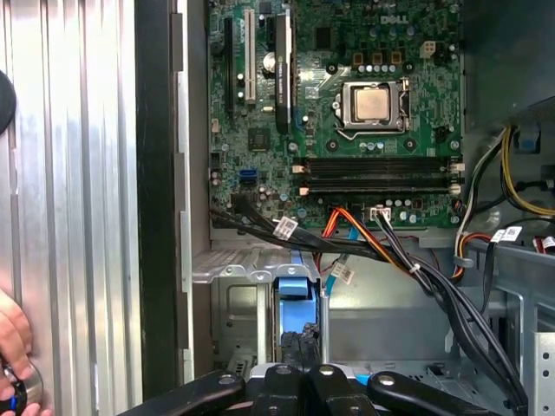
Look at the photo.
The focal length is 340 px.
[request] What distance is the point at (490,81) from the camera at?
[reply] 29.8cm
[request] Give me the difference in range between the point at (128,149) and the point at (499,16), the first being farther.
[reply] 7.5cm
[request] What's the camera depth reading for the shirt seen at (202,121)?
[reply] Shirt not found
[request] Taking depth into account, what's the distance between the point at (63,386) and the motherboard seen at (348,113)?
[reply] 41.2cm
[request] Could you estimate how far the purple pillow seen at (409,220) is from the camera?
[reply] Not visible
